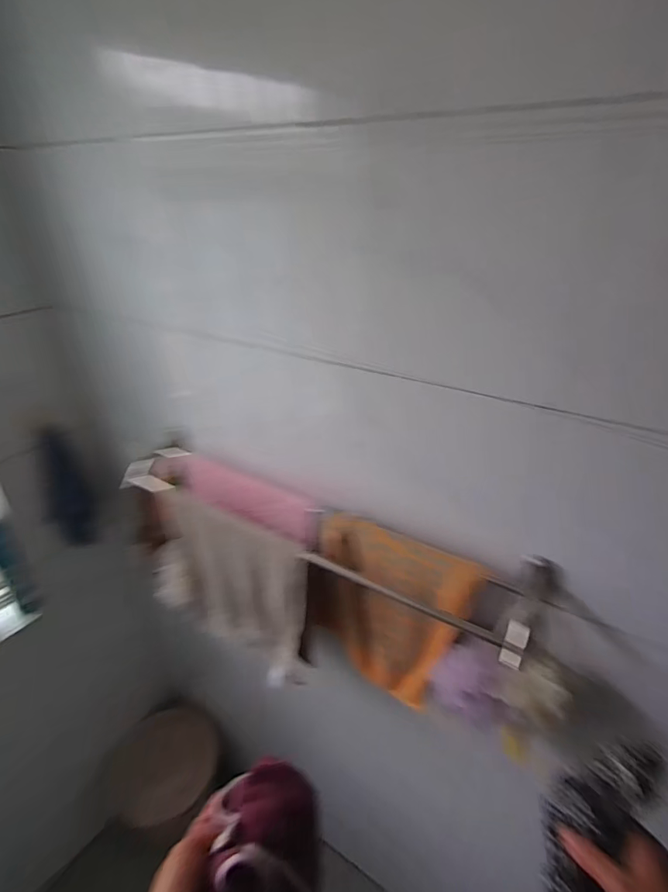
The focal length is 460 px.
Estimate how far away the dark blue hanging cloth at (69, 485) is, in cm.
119.5
